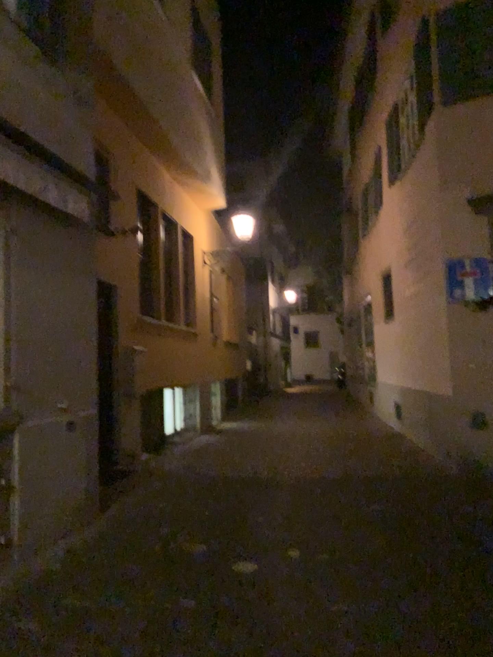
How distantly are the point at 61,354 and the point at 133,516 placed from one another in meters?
1.62

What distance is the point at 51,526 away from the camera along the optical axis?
428cm

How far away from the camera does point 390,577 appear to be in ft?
11.8

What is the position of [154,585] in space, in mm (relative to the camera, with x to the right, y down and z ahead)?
(-597, 1725, 3527)

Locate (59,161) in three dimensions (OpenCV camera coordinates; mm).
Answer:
(-1538, -1319, 4453)

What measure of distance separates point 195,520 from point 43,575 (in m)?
1.51

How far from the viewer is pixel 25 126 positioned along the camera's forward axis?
429cm

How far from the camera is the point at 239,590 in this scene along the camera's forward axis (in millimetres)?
3477

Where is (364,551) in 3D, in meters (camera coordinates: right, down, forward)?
(0.90, 1.73, 4.06)

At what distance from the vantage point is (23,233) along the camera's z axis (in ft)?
13.8

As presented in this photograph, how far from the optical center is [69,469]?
464 centimetres

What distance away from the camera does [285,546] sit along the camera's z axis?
4211 millimetres

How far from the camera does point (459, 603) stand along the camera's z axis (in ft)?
10.6

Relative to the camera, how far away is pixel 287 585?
3545 mm
